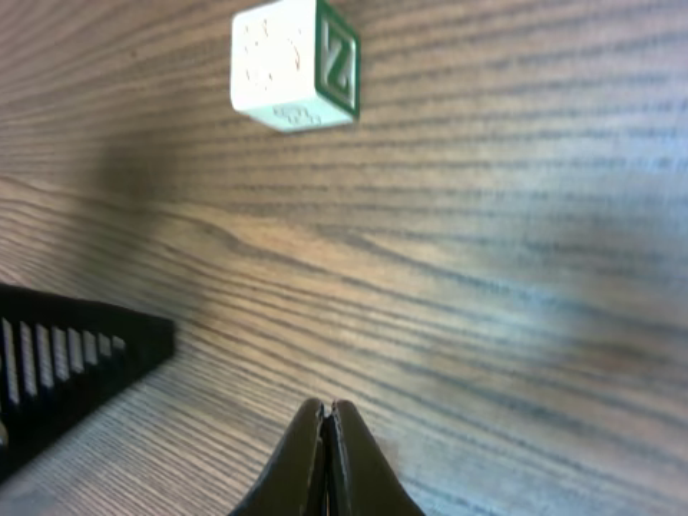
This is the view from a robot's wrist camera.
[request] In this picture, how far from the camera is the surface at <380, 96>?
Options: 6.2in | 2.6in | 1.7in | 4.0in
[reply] 6.2in
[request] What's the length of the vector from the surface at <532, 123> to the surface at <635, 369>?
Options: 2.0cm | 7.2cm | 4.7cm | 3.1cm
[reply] 7.2cm
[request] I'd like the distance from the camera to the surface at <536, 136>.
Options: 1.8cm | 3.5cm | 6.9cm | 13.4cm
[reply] 13.4cm
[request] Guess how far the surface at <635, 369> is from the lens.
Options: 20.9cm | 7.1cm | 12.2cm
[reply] 12.2cm
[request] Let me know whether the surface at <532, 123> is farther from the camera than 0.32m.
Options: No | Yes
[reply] No
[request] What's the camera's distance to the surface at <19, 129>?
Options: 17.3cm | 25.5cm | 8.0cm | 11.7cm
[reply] 25.5cm
